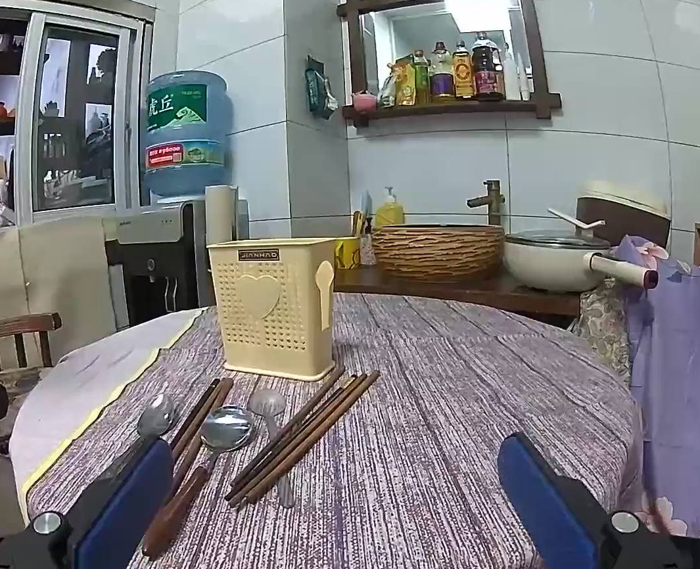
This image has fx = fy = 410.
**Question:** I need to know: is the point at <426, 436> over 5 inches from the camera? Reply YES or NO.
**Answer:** YES

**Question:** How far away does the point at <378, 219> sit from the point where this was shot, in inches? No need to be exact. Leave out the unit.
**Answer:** 55

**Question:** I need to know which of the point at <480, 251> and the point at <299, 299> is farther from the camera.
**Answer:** point at <480, 251>

